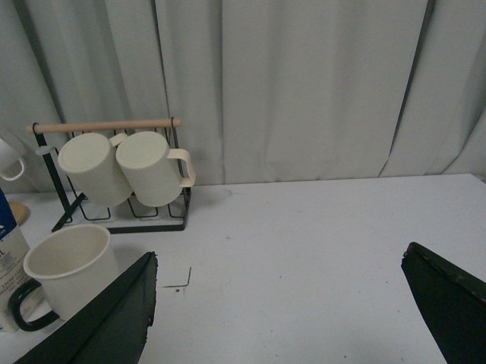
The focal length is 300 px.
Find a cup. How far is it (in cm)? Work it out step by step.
Location: (146, 158)
Edge pixels: (139, 132), (175, 198)
Size in the image = √((175 - 139)² + (198 - 132)²) = 75 px
Physical size ≈ 11.6 cm
Distance = focal length × physical size / size in the image = 300 × 11.6 / 75 = 46.4 cm
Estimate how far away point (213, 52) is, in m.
0.49
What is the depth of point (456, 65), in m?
0.51
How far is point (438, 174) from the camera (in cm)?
67.1
